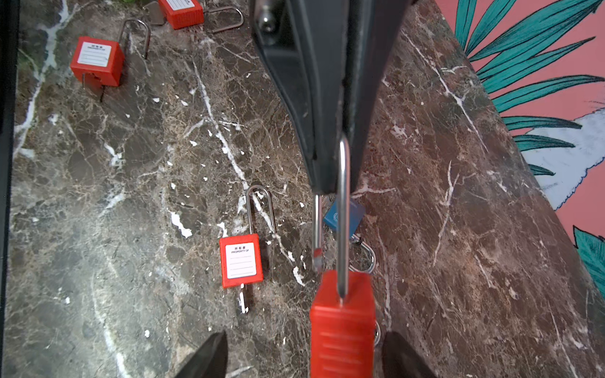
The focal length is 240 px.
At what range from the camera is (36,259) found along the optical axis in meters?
0.21

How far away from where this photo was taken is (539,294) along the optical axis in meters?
0.34

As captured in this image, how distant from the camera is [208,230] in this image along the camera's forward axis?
261 millimetres

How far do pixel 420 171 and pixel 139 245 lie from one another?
37.0cm

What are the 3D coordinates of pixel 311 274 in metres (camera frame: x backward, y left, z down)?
(-0.271, -0.011, 0.091)

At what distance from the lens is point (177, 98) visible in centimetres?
31.3

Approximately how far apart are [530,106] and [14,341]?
75.5 centimetres

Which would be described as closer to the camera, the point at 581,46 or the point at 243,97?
the point at 243,97

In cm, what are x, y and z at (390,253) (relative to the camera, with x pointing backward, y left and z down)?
(-30.6, -11.1, 7.7)

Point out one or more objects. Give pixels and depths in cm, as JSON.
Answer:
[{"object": "red padlock", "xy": [342, 343], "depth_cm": 7.4}]

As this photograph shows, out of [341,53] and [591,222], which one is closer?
[341,53]

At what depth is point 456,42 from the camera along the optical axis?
53.0 cm

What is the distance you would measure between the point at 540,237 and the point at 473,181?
0.13 meters

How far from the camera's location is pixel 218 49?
1.179ft

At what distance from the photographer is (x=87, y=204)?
0.24m

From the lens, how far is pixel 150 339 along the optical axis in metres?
0.21

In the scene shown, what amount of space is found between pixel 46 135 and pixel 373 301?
35.0cm
